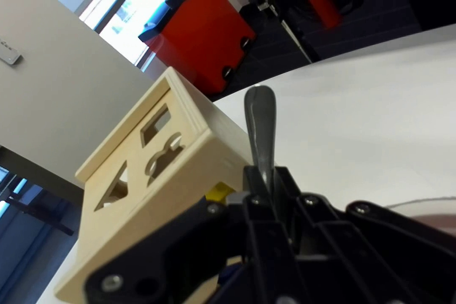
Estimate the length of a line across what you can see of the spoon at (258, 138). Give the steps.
Actual span ≈ 1.4 cm
Edge pixels: (249, 138), (275, 138)
Span in the image = 275 − 249 = 26 px
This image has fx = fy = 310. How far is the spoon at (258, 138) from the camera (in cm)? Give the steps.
Depth = focal length × actual span / span in the image = 310 × 1.4 / 26 = 16.7 cm
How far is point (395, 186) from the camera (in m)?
0.219
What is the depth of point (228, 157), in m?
0.165
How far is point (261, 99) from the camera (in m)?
0.167
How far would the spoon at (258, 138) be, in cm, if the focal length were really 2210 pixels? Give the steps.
Depth = focal length × actual span / span in the image = 2210 × 1.4 / 26 = 119.0 cm
